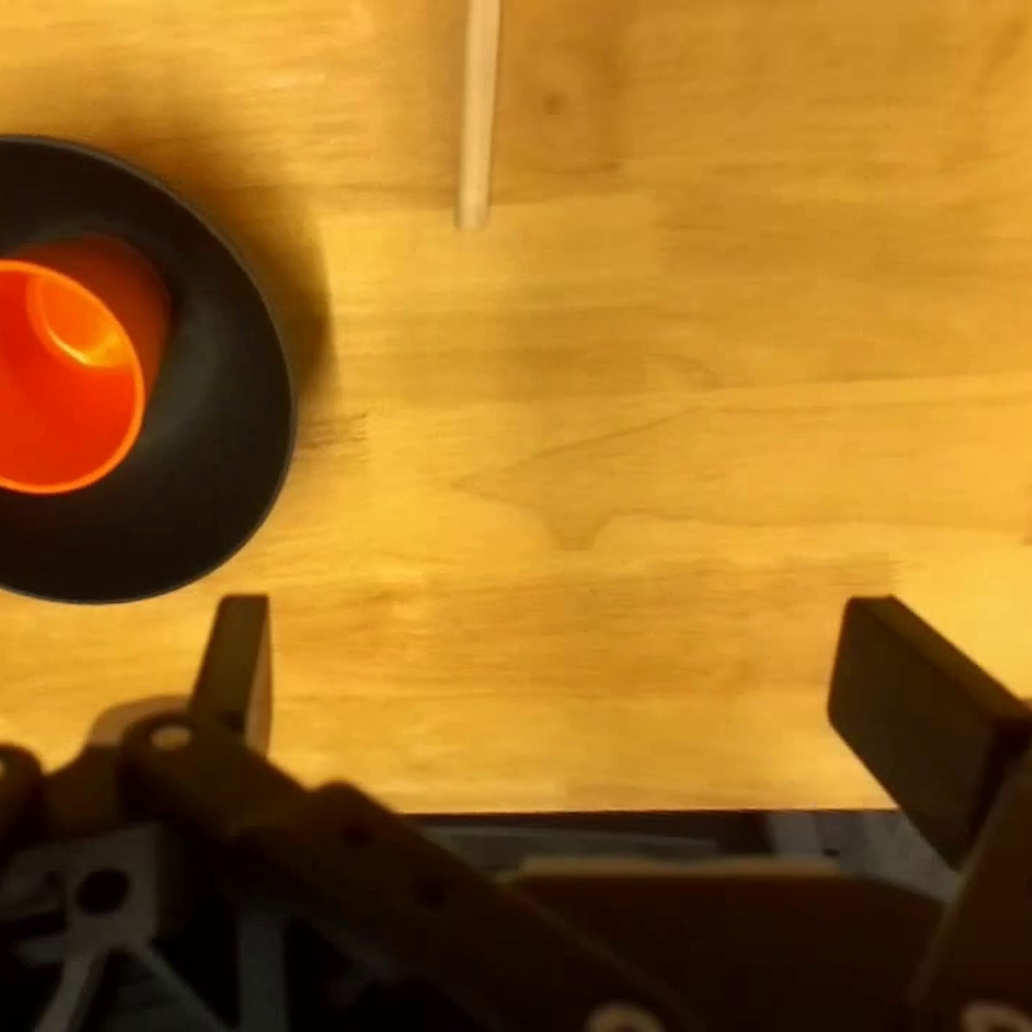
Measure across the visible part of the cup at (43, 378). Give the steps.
True size ≈ 8.2 cm
Edges: (20, 249), (64, 492)
Size in pixels = sqrt((64 - 20)^2 + (492 - 249)^2) = 247 px
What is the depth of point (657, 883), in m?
0.09
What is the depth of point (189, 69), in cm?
36.4
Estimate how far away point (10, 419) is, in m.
0.38
